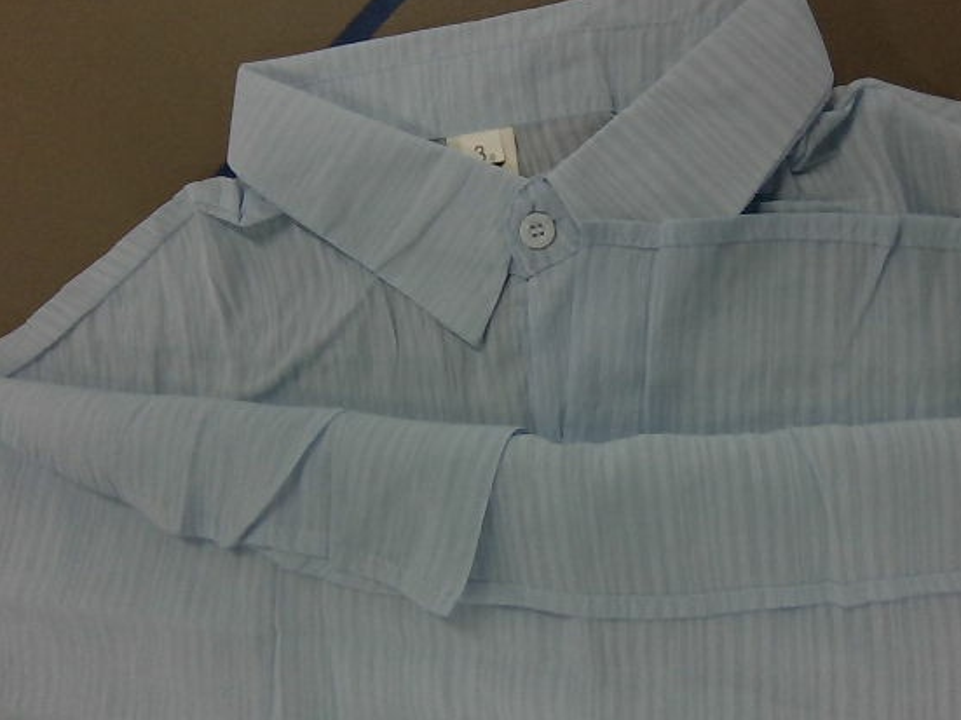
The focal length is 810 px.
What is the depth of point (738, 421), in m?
0.28
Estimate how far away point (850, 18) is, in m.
0.27
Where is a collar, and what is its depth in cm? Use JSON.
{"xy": [712, 75], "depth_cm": 27.5}
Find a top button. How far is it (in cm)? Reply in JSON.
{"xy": [538, 229], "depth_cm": 28.6}
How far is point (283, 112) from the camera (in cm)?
30.2
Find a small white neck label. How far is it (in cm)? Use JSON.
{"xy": [490, 145], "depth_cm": 29.1}
